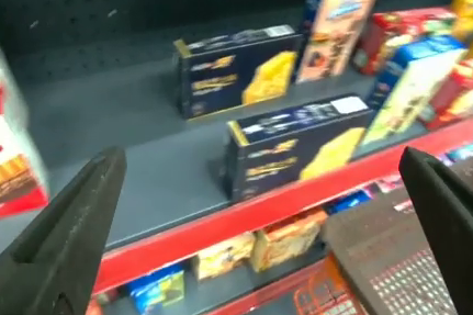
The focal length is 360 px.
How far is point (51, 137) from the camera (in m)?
0.48
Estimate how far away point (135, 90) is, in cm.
56.2
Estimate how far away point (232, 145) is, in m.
0.38
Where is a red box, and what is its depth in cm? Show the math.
Position in the image: (401, 25)
Edge pixels: (355, 54), (442, 7)
Apparent size = √((442 − 355)² + (54 − 7)²) = 99 px
True size ≈ 16.8 cm
Depth = focal length × true size / apparent size = 360 × 16.8 / 99 = 61.1 cm
